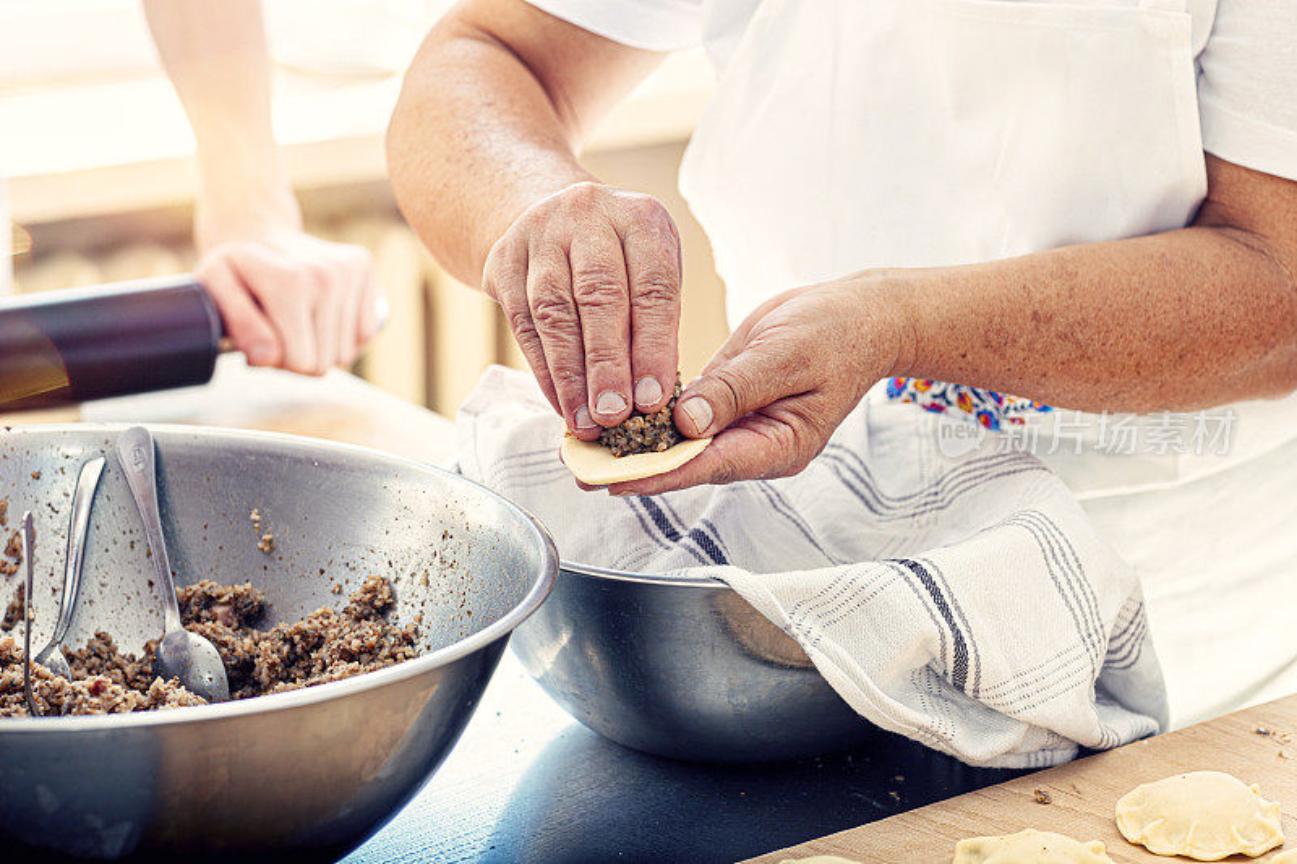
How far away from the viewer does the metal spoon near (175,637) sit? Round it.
around 110 cm
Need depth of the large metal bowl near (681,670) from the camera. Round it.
around 109 cm
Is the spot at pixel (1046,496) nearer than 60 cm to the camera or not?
no
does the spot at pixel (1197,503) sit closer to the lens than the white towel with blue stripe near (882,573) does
no
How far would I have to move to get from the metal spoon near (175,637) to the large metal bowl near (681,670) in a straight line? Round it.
around 27 cm
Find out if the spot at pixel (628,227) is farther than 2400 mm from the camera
no
